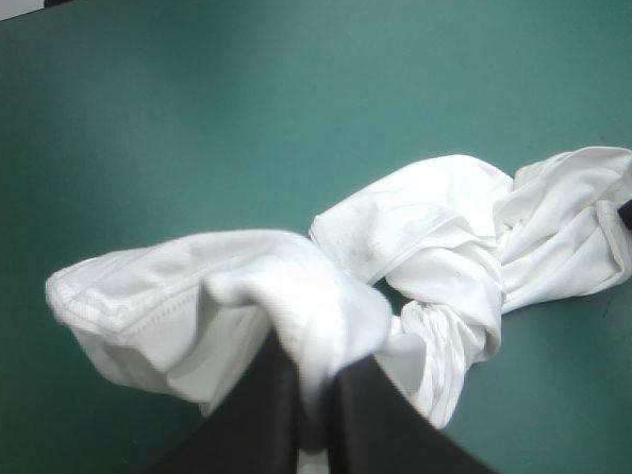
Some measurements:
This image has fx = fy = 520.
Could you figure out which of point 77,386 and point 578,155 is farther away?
point 578,155
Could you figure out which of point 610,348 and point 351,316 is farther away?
point 610,348
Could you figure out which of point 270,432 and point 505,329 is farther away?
point 505,329
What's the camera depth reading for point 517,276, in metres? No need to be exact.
0.43 metres
